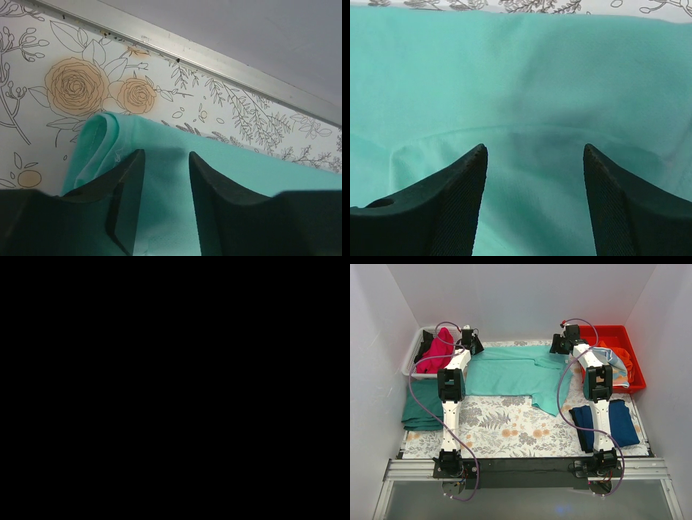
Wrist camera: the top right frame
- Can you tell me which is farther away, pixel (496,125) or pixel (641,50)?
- pixel (496,125)
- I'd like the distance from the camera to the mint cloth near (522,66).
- around 17 cm
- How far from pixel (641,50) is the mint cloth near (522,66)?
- around 7 cm
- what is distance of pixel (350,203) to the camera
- around 24 cm
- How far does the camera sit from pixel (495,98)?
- around 18 cm
